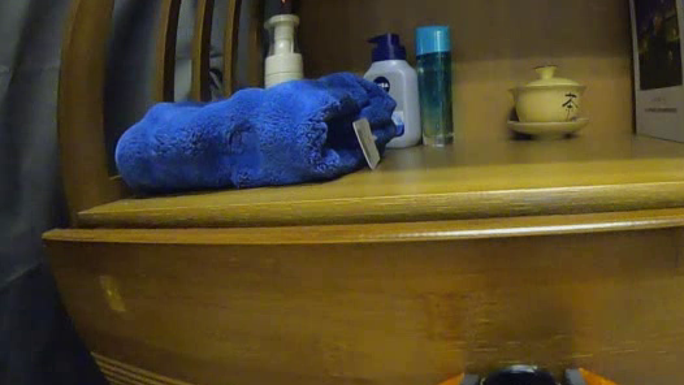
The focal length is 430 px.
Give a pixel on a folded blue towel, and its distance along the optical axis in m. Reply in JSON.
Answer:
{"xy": [249, 138], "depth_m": 0.235}

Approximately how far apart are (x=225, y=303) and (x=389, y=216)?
0.085m

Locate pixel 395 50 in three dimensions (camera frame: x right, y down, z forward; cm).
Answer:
(4.7, -17.5, 43.9)

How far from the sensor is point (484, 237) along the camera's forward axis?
133 mm

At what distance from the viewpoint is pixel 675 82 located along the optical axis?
0.279 meters

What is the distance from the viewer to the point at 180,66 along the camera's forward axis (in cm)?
34.9

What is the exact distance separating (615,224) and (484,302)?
0.181 ft

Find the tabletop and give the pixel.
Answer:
[589,177]

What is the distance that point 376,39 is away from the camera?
1.476 ft

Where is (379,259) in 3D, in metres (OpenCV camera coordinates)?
(0.012, 0.026, 0.147)

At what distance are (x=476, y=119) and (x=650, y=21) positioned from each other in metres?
0.244

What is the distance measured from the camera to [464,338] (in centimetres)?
14.1

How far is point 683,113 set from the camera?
10.63 inches

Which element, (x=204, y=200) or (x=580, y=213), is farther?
(x=204, y=200)

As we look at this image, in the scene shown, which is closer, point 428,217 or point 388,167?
point 428,217

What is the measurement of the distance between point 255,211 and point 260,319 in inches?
2.07

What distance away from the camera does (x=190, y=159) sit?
0.249 meters

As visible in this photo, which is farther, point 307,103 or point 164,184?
point 164,184

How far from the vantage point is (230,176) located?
25.2cm

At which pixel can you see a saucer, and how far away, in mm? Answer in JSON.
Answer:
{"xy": [546, 130], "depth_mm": 386}
